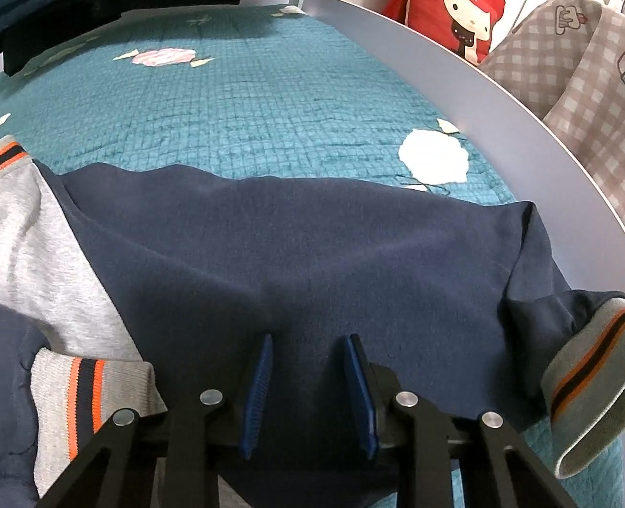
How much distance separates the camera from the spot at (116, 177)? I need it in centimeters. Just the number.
15.0
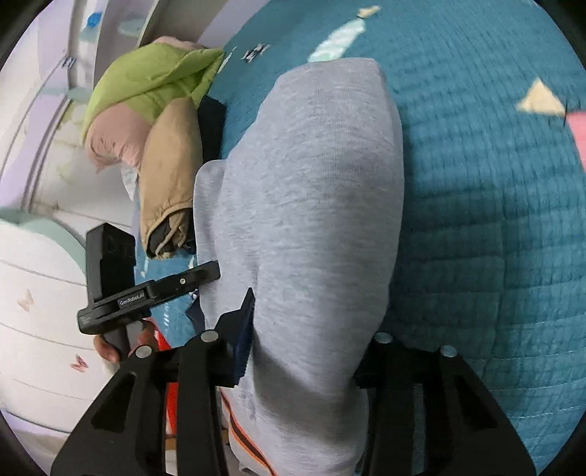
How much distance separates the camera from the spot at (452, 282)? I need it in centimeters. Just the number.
12.1
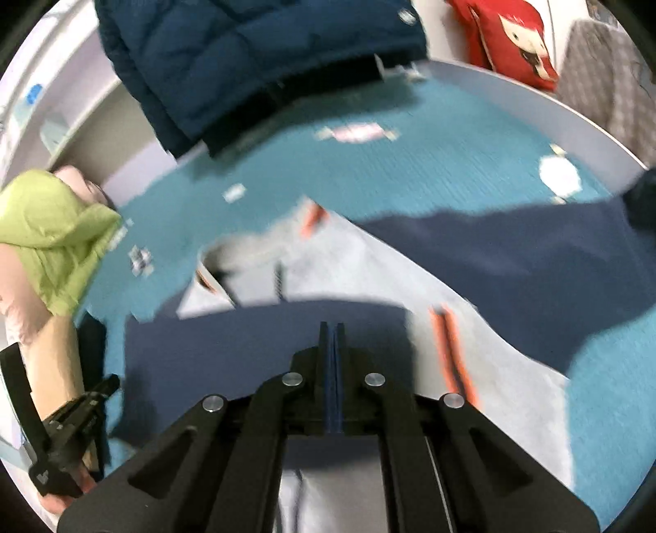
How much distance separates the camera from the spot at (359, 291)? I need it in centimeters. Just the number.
23.3
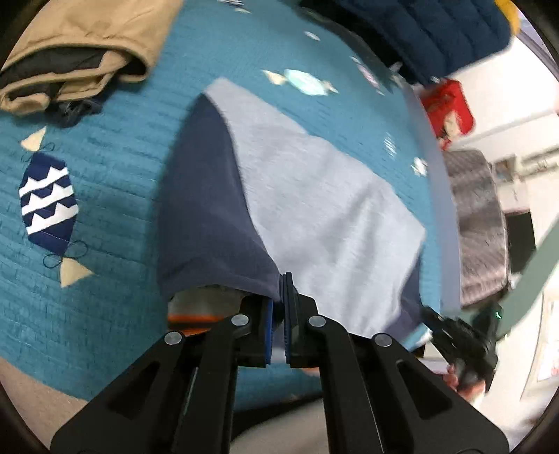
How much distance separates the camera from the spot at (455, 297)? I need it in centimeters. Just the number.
46.8
